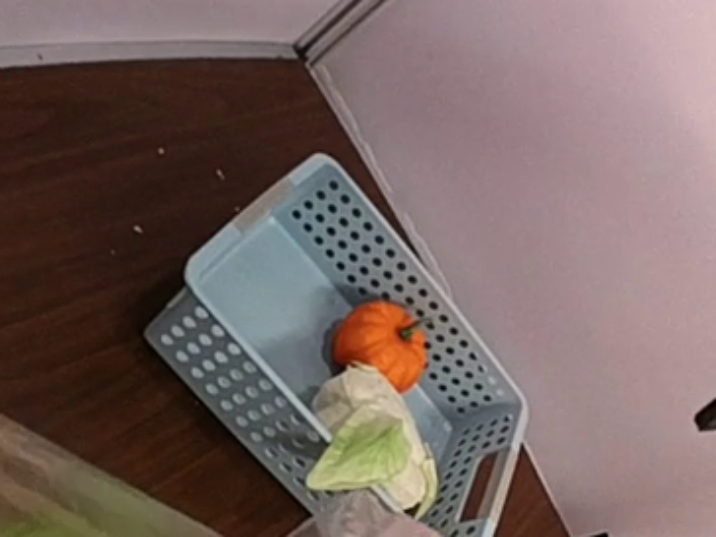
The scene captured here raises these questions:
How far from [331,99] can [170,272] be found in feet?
1.260

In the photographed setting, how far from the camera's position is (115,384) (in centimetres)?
40.0

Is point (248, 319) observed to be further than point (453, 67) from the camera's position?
No

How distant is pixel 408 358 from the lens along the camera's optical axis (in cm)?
53.4

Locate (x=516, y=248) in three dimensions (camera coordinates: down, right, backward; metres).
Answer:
(-0.023, 0.176, -0.722)

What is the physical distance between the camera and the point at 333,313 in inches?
22.65

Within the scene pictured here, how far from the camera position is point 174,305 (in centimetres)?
39.4

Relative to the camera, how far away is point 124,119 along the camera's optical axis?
0.513 meters

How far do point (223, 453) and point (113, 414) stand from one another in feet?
0.277

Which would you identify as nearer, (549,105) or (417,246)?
(549,105)

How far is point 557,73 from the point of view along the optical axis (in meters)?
0.656

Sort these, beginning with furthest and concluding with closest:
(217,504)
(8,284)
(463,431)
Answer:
(463,431) → (217,504) → (8,284)

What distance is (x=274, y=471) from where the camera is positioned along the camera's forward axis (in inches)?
17.31

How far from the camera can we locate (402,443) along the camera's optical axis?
1.385ft

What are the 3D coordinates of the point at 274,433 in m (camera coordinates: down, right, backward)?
(0.107, -0.054, -0.418)

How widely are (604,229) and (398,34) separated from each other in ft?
1.047

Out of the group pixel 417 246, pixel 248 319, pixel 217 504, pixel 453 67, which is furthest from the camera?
pixel 417 246

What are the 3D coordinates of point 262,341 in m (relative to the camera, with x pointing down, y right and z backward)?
(0.056, -0.073, -0.503)

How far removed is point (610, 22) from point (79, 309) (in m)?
0.559

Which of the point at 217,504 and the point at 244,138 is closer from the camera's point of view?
the point at 217,504

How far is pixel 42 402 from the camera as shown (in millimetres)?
359

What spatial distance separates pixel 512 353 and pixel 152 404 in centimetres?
46.1

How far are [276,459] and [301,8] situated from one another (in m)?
0.507
